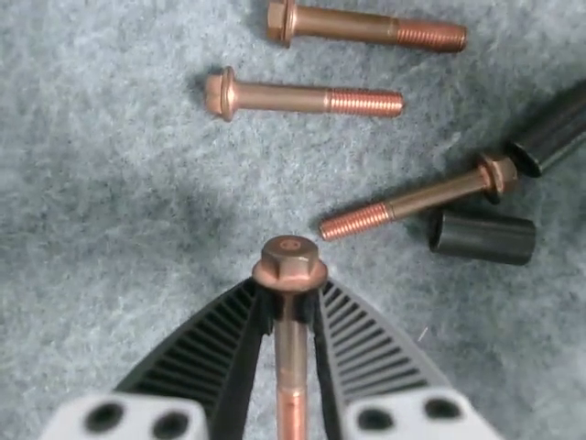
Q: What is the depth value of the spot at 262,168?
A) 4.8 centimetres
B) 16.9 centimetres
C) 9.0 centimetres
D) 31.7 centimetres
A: B
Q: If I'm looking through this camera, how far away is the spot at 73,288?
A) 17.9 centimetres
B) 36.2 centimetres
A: A
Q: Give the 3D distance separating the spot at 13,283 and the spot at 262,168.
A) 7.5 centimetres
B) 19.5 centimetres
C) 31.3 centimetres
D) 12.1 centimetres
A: D
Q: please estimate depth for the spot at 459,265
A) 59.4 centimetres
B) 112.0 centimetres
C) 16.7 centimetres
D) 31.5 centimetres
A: C
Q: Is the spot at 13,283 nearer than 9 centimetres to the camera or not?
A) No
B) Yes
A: A
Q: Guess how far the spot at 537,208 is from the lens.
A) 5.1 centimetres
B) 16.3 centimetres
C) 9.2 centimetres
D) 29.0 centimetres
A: B
